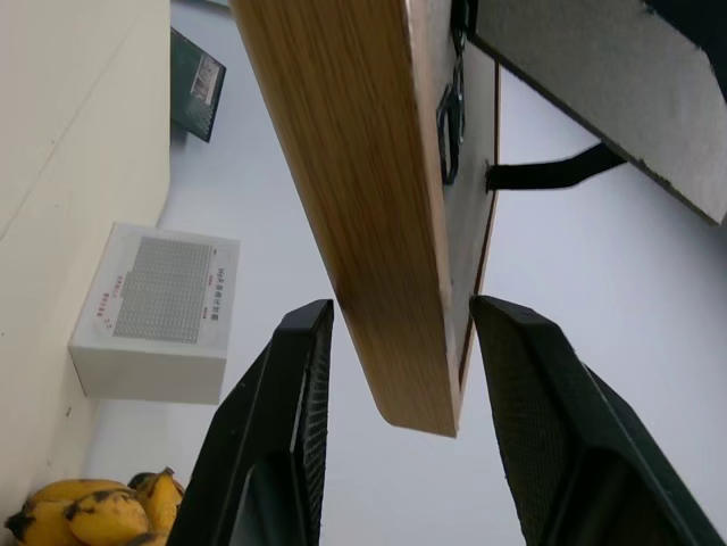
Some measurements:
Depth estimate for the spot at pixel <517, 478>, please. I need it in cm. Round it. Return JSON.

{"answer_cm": 8}

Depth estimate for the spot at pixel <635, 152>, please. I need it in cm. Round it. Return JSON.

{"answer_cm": 11}

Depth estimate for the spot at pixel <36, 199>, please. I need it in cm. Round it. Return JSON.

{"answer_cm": 33}

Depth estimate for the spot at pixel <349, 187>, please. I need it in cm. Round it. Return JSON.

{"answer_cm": 8}

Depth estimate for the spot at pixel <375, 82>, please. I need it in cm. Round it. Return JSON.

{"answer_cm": 7}

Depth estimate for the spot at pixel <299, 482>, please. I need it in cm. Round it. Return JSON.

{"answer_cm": 6}

